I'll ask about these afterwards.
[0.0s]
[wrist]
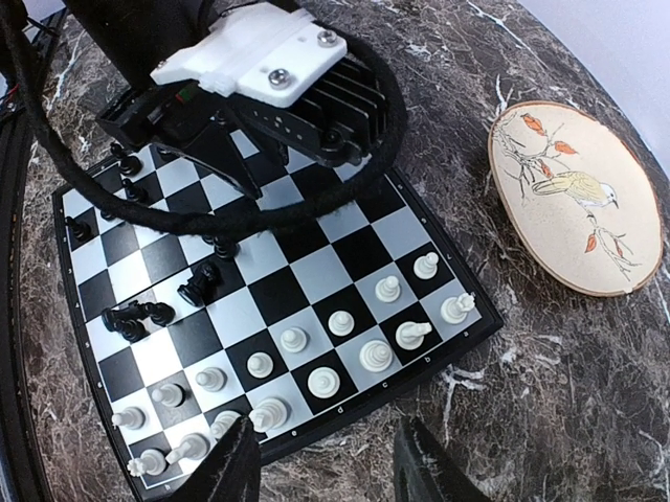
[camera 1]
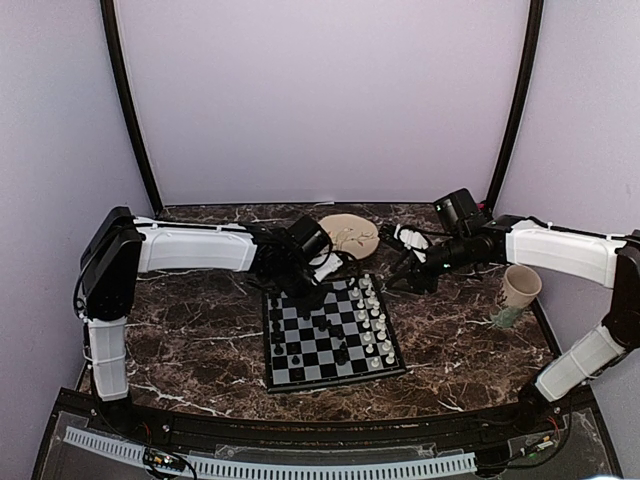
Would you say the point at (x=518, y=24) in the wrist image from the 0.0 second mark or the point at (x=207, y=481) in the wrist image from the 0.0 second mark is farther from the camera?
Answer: the point at (x=518, y=24) in the wrist image from the 0.0 second mark
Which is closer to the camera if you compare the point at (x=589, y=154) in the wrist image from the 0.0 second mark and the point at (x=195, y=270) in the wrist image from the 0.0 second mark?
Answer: the point at (x=195, y=270) in the wrist image from the 0.0 second mark
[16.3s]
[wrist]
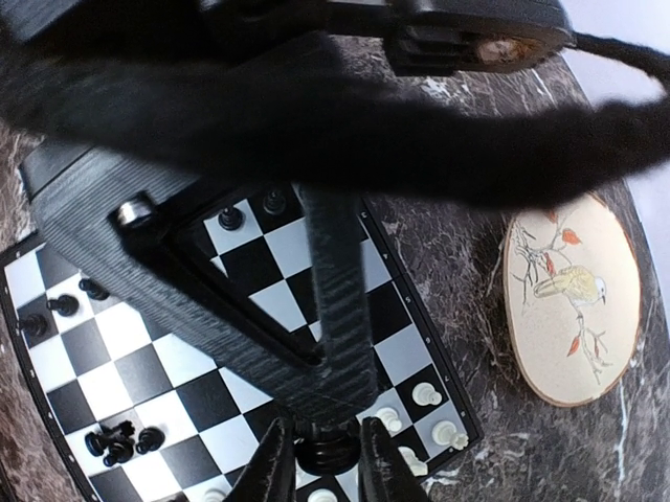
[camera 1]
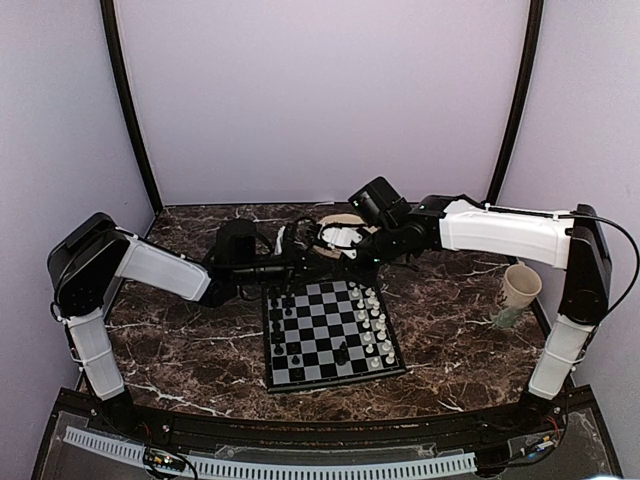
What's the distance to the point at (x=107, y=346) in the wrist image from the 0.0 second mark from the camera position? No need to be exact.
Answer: 218 mm
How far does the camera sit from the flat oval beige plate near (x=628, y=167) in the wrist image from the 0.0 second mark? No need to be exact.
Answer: 265 mm
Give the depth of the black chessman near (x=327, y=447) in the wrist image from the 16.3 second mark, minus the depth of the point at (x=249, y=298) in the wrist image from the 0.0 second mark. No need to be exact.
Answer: -150 mm
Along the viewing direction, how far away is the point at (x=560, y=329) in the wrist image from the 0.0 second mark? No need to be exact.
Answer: 234 mm
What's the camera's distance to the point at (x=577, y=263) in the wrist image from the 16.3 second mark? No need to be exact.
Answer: 279 mm
